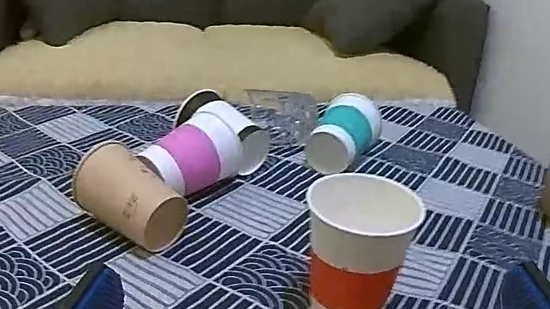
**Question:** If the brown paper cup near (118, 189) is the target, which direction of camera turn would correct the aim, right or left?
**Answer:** Left

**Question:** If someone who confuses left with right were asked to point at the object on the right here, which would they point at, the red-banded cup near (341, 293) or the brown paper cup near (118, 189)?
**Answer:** The brown paper cup

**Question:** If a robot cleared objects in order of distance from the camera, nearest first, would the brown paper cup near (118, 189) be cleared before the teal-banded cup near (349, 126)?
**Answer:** Yes

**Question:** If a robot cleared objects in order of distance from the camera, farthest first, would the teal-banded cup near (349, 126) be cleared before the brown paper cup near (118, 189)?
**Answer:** Yes

